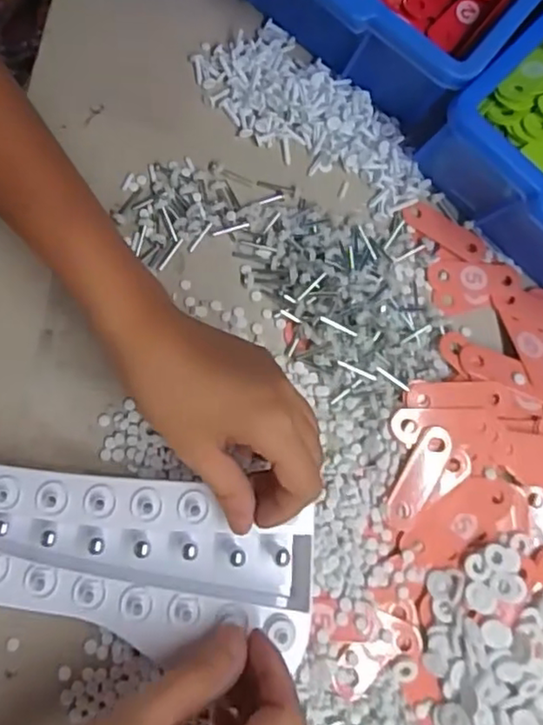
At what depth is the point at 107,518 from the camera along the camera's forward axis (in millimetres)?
361

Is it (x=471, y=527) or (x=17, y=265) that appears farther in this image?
(x=471, y=527)

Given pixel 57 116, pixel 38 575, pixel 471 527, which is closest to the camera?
pixel 38 575

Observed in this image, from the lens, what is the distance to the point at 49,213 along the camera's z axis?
0.318m

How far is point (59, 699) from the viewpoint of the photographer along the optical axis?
38.4 centimetres

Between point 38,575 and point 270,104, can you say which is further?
point 270,104

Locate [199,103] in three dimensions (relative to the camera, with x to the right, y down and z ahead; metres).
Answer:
(-0.055, -0.201, 0.422)

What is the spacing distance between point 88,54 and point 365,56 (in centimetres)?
21.0

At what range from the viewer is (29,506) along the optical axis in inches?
13.80

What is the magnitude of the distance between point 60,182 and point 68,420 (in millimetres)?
156

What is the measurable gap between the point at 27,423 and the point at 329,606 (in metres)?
0.221

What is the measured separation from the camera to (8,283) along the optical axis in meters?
0.383

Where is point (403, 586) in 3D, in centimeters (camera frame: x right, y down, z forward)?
(7.8, 13.1, 42.6)

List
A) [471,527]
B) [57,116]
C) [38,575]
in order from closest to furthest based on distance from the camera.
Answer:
[38,575]
[57,116]
[471,527]

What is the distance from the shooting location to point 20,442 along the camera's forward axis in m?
0.383

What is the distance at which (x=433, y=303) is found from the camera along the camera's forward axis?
1.471 feet

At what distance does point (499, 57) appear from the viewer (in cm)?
36.6

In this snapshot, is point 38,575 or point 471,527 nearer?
point 38,575

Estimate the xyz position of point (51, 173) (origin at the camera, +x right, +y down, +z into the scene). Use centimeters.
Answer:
(-13.1, -11.2, 32.3)

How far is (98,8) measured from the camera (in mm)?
401

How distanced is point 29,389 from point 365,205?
0.274 m

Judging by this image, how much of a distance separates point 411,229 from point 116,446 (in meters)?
0.261

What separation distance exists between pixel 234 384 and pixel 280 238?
146 mm
